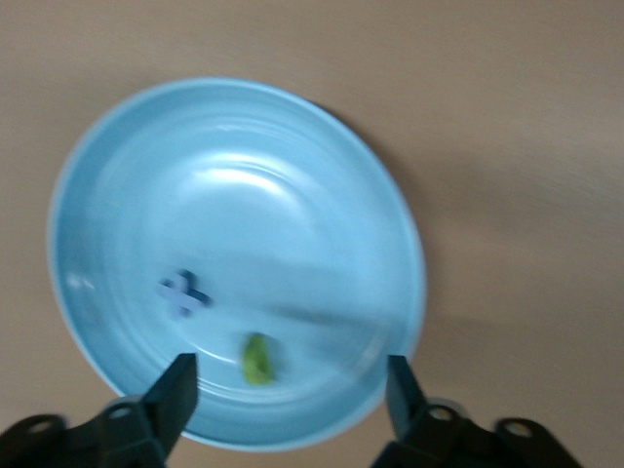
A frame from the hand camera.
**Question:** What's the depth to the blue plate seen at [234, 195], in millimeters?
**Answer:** I'd say 202 millimeters.

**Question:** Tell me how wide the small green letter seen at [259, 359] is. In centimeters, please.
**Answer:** Something like 1.6 centimeters.

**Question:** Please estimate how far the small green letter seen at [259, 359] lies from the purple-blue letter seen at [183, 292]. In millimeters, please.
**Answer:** Around 57 millimeters, point to point.

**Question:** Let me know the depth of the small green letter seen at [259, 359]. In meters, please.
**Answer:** Estimated at 0.213 meters.

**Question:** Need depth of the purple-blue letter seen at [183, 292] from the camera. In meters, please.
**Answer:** Looks like 0.214 meters.

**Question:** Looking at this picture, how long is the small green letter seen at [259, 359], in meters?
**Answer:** around 0.027 meters

